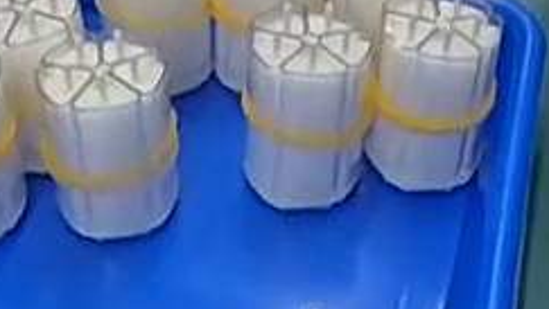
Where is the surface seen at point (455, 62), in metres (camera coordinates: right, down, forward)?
(0.056, -0.029, 0.392)

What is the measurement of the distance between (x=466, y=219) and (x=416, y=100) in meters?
0.050

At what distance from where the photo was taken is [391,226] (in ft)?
1.398

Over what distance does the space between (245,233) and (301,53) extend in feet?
0.221

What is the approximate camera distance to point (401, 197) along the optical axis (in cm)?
43.0

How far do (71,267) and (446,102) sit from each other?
0.132 meters

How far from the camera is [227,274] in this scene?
0.409 meters

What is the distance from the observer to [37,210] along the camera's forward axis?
1.391ft

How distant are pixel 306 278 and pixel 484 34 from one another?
96 millimetres

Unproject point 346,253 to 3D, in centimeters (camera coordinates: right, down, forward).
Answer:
(2.4, 3.2, 41.9)

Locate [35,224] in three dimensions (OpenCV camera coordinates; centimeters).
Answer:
(-7.8, 2.3, 42.3)

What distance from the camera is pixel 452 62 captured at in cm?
39.2

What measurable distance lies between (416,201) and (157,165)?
0.302ft

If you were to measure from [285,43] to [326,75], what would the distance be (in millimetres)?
18

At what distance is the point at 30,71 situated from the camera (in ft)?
1.300

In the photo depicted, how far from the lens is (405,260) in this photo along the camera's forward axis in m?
0.418

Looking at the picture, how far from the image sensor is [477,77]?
0.398 m

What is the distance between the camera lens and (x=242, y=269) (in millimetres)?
410
